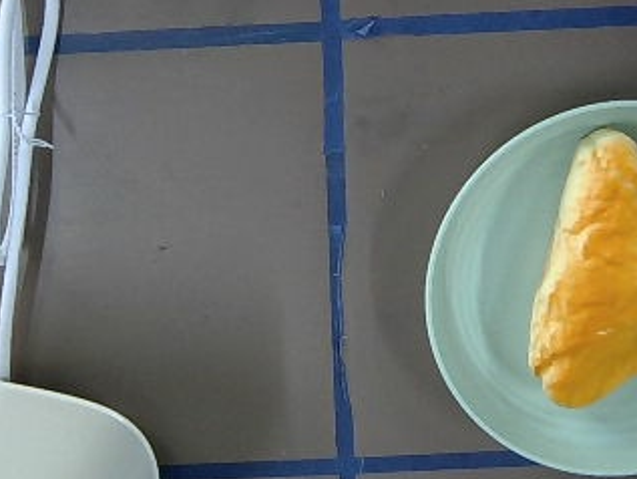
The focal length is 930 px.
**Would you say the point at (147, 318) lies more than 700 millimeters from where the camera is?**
No

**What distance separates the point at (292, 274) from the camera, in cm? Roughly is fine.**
The camera is 49 centimeters from the point at (292, 274).

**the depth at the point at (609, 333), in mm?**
The depth is 452 millimeters.

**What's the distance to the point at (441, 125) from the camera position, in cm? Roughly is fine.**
Maybe 47 centimeters.

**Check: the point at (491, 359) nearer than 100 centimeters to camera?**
Yes

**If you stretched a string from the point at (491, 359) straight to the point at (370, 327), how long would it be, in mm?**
66 millimeters

